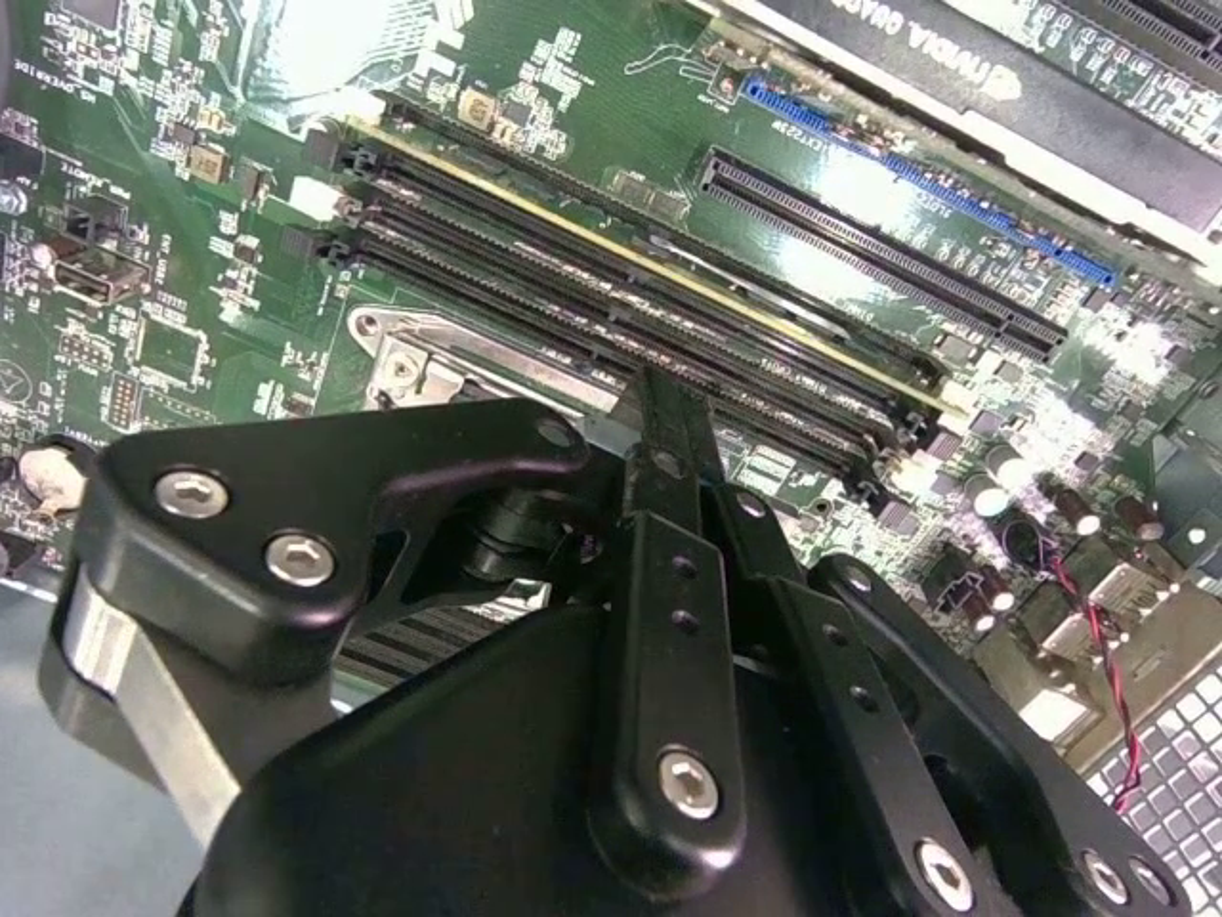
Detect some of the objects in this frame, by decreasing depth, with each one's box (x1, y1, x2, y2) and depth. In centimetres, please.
- red and black wire: [1050, 558, 1142, 814]; 19.9 cm
- green motherboard: [0, 0, 1222, 608]; 17.9 cm

